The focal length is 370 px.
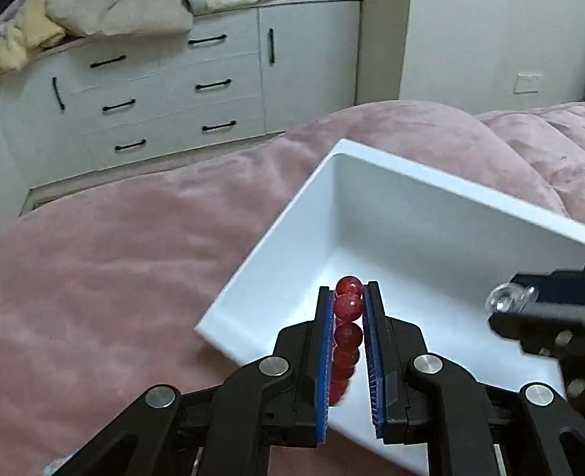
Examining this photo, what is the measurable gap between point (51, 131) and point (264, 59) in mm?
859

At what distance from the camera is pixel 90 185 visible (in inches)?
51.46

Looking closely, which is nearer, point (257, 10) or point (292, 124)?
point (257, 10)

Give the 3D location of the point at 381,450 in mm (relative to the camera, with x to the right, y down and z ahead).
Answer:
(42, 113, 163)

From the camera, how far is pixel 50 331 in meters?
0.28

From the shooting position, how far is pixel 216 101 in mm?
1240

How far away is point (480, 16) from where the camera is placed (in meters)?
0.86

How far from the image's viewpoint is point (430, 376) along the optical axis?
70 mm

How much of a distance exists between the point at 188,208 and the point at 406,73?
886mm

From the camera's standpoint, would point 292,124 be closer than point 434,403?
No

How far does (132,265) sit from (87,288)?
54 mm

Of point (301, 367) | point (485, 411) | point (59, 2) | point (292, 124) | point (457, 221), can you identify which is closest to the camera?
point (485, 411)

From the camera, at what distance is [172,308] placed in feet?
1.02

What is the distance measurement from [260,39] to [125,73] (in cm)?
48.3

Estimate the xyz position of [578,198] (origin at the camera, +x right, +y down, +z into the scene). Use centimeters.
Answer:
(37.9, -4.4, 37.2)

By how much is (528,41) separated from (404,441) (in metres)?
1.55

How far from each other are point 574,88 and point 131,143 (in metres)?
2.06

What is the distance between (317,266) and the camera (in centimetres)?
33.6

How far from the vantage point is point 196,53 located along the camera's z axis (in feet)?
3.56

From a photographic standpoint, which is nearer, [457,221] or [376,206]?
[457,221]

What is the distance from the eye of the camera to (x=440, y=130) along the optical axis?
1.255 feet

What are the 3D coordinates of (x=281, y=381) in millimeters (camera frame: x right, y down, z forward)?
(-3, 32, 77)

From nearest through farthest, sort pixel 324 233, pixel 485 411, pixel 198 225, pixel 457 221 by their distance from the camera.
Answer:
pixel 485 411 → pixel 457 221 → pixel 324 233 → pixel 198 225
